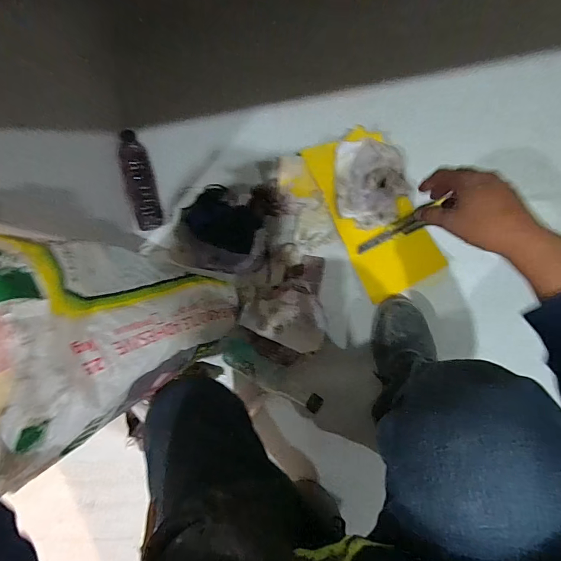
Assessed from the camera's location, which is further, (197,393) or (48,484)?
(48,484)

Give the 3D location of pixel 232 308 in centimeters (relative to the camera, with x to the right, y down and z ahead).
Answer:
(-9.3, 5.3, 69.7)

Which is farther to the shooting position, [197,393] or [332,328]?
[332,328]

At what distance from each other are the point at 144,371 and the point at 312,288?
1.209 ft

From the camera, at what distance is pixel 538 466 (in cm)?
20.3

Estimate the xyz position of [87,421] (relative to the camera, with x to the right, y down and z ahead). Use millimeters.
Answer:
(-206, 150, 386)

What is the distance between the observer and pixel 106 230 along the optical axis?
0.753 m

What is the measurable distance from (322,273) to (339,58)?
1.940ft

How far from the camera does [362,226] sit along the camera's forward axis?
0.706 meters

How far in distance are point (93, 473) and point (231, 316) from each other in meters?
0.477

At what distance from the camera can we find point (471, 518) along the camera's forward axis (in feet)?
0.676

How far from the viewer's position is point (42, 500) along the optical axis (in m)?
0.793

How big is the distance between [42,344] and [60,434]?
3.81 inches

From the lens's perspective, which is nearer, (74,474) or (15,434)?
(15,434)

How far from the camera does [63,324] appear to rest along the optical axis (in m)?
0.368

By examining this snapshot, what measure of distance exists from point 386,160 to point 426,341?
0.342 meters

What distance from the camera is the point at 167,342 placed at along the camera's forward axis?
0.503m

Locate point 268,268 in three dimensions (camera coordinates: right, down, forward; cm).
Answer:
(-2.4, -2.5, 74.5)

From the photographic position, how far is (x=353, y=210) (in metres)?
0.683

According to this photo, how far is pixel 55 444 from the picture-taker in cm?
36.4

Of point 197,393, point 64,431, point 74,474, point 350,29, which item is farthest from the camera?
point 350,29

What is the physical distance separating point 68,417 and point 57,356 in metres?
0.065

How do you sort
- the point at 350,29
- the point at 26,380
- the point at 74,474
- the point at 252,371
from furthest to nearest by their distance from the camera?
the point at 350,29 → the point at 74,474 → the point at 252,371 → the point at 26,380
